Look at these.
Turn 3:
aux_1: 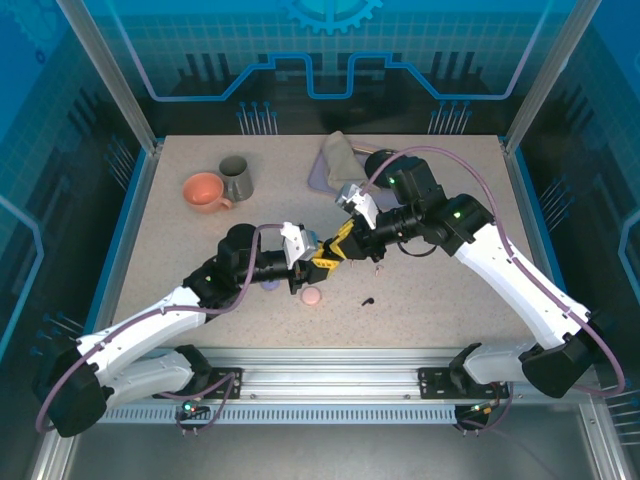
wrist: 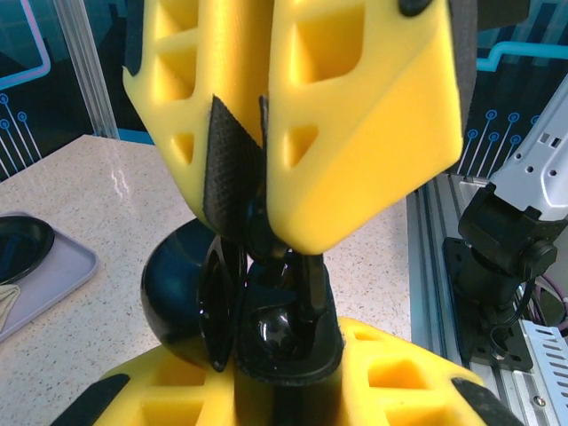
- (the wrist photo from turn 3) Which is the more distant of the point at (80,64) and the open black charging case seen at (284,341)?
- The point at (80,64).
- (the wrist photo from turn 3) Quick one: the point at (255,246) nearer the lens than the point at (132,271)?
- Yes.
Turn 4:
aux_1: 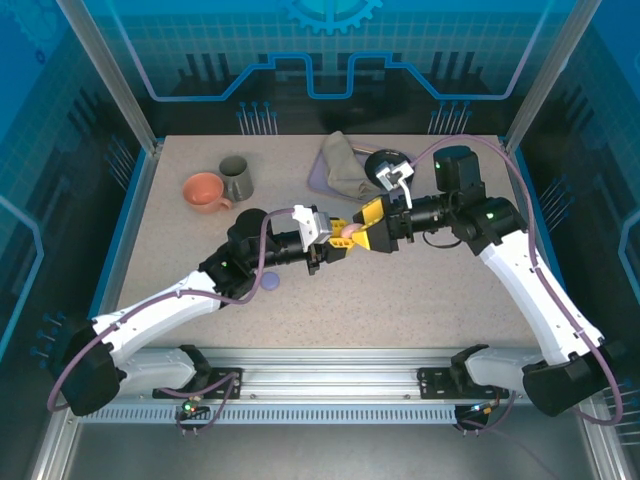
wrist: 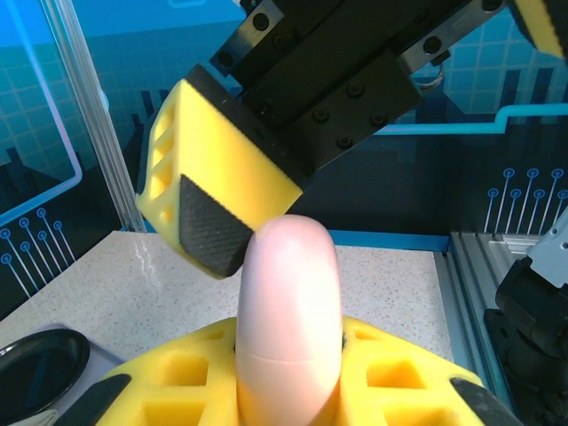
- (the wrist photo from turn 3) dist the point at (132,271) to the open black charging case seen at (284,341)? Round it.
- Approx. 44 centimeters.
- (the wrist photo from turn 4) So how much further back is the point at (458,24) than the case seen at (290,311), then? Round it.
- Approx. 5 centimeters.
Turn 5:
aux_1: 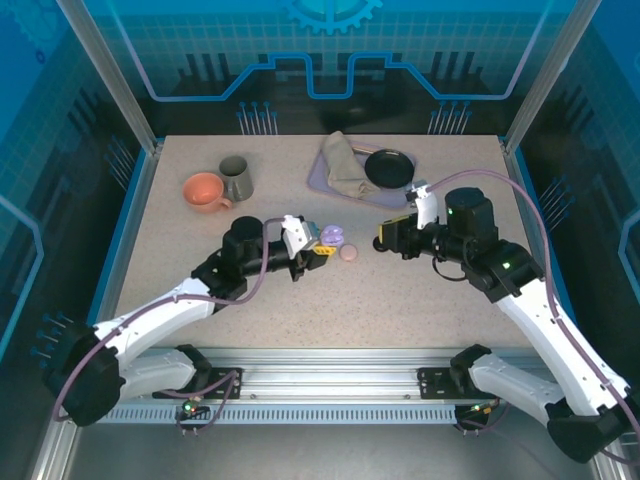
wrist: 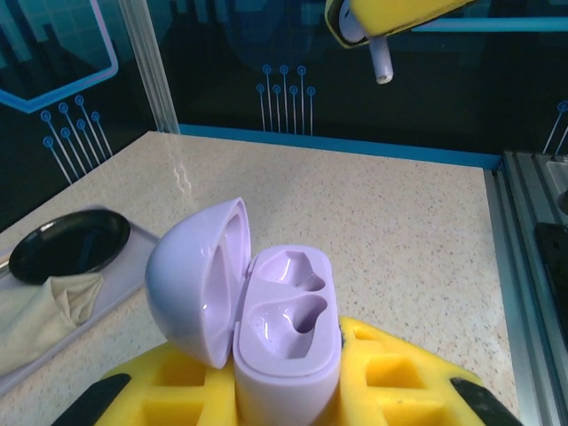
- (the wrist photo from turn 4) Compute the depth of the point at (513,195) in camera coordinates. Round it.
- Approx. 61 centimeters.
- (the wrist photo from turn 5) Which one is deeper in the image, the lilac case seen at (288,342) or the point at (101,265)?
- The point at (101,265).
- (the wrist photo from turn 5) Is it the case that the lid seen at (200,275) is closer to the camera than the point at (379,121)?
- Yes.
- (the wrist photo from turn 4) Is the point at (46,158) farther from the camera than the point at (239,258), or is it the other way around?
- The point at (46,158).
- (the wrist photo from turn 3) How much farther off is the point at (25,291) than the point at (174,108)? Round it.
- Approx. 35 centimeters.
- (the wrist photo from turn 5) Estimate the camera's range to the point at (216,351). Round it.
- Approx. 6 centimeters.
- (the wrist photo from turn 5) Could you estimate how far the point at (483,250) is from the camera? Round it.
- Approx. 44 centimeters.
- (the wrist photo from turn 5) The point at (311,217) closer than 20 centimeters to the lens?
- No.
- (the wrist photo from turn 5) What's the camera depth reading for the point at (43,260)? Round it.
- Approx. 45 centimeters.
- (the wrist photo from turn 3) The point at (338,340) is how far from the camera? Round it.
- Approx. 6 centimeters.
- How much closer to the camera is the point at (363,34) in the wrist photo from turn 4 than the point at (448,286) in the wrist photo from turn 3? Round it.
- 33 centimeters.
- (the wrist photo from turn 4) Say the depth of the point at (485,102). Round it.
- Approx. 56 centimeters.
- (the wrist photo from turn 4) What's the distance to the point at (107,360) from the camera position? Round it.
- Approx. 47 centimeters.
